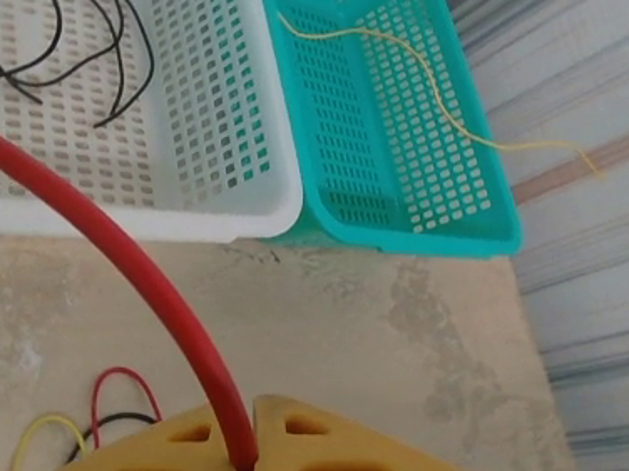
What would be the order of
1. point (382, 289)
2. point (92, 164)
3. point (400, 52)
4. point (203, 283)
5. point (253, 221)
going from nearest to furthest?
1. point (253, 221)
2. point (92, 164)
3. point (203, 283)
4. point (382, 289)
5. point (400, 52)

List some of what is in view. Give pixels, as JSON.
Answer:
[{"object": "red cable", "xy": [97, 231]}]

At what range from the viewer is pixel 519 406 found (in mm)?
697

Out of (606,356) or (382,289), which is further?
(606,356)

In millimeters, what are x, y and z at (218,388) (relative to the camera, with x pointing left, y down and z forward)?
(11, 17, 73)

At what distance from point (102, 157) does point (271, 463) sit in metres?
0.400

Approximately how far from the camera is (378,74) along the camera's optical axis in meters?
0.696

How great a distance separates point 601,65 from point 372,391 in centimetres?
50.2

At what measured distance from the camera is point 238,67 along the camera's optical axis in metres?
0.449

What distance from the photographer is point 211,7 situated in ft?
1.545

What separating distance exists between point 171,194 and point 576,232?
1.764 ft

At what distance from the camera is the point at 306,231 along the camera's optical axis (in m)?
0.453

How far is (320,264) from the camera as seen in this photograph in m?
0.565

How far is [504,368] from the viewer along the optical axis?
2.307 feet

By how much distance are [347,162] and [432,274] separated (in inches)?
5.63

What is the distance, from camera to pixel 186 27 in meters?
0.481

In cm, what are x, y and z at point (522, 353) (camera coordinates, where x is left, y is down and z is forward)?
(-22.0, 12.4, 73.6)

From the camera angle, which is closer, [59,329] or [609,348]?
[59,329]
